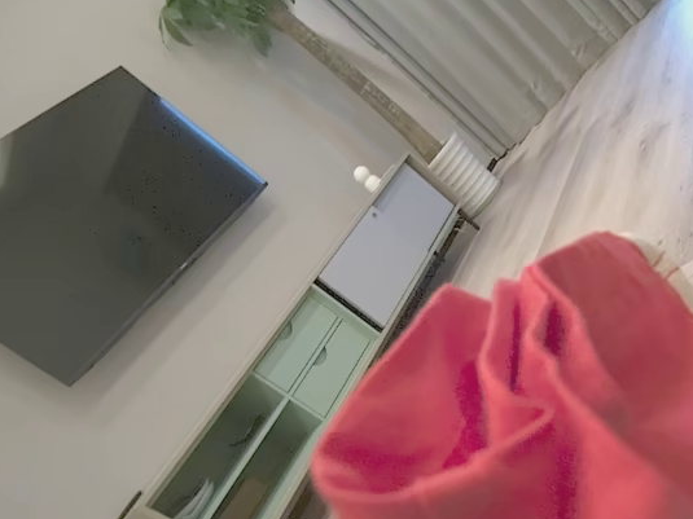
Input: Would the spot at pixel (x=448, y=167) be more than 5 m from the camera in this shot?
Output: no
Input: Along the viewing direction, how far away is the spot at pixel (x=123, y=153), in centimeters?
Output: 273.8 cm
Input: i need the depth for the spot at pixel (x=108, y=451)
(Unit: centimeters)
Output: 218.0 cm
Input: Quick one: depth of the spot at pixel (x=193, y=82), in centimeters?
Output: 320.6 cm
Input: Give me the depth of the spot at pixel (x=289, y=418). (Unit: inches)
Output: 87.3 in
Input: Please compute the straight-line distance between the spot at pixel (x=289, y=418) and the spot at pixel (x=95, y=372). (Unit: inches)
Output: 24.9 in
